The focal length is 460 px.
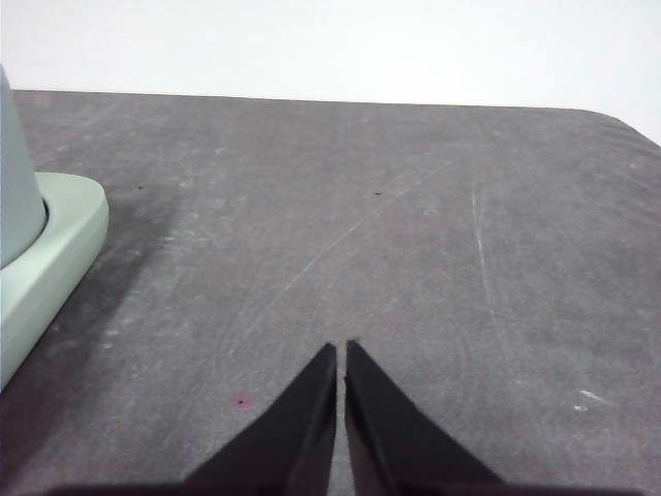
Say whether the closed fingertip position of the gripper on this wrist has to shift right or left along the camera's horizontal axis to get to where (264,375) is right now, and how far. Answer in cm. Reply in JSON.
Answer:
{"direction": "left", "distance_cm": 4.2}

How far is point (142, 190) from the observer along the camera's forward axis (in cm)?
43.1

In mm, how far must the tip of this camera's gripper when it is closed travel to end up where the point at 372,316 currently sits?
184

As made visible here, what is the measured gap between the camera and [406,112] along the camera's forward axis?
664 mm

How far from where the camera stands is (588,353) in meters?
0.29

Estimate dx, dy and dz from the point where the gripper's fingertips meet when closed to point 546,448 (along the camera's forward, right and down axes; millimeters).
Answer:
(109, 102, 71)

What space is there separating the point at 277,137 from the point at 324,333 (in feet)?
1.09

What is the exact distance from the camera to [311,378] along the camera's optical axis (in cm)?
10.0

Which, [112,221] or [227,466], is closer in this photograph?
[227,466]

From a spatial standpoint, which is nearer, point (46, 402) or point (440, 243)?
point (46, 402)

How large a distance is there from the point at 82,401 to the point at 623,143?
65.3 centimetres

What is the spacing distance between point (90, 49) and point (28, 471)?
601 mm

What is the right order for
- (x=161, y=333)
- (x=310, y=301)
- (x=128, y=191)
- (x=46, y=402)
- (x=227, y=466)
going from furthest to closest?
(x=128, y=191)
(x=310, y=301)
(x=161, y=333)
(x=46, y=402)
(x=227, y=466)

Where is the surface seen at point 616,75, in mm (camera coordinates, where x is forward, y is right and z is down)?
(669, 397, -245)

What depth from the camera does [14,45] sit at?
0.63 m

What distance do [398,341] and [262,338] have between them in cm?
8.3

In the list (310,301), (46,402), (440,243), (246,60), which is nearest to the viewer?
(46,402)

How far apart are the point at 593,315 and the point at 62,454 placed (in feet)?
1.05

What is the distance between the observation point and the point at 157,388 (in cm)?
25.1

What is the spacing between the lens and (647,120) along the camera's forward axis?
0.71 meters

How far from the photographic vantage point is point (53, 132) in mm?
533

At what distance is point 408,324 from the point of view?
300 mm

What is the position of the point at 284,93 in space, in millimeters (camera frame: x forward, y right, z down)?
(675, -79, -222)

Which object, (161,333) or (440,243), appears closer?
(161,333)

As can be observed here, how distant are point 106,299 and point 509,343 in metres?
0.26

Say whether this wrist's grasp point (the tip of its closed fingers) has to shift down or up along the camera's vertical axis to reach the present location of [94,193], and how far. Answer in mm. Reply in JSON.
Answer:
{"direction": "up", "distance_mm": 65}

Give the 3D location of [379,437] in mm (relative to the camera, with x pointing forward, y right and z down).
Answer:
(78, 7, 32)
